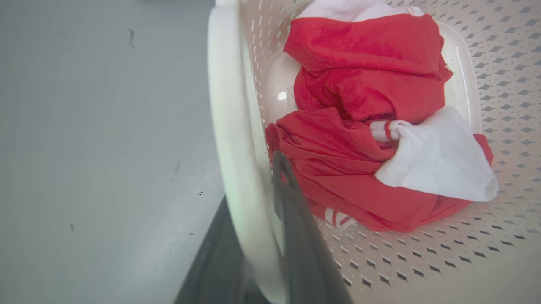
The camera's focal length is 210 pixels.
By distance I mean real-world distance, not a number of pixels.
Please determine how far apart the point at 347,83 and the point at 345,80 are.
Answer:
0.4 cm.
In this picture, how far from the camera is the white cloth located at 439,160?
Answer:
18.8 cm.
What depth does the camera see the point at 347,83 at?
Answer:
18.8 cm.
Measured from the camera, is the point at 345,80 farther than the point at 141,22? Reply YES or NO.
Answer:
NO.
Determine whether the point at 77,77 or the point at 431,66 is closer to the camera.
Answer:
The point at 431,66.
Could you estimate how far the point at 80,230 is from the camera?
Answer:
40.5 cm.
